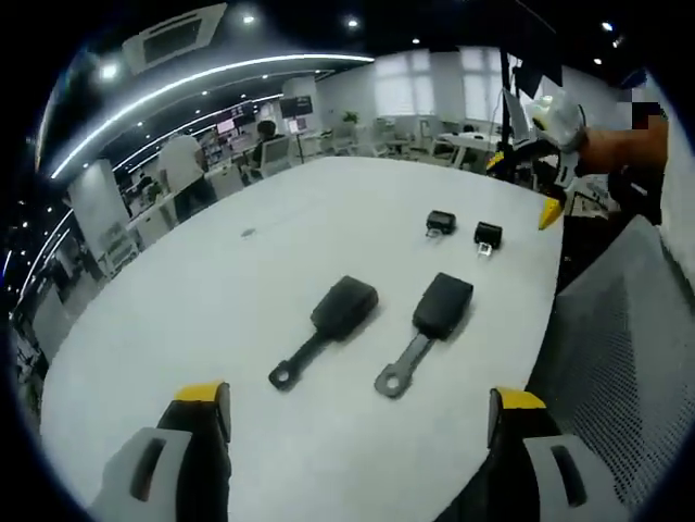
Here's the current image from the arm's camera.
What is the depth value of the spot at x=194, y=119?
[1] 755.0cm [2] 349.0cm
2
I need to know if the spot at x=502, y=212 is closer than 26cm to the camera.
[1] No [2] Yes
1
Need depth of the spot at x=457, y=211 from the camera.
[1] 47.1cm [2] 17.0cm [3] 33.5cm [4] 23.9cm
1
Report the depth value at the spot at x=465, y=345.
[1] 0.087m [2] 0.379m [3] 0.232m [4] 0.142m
3
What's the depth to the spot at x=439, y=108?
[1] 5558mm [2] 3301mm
2
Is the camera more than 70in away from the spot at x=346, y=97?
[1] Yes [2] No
1
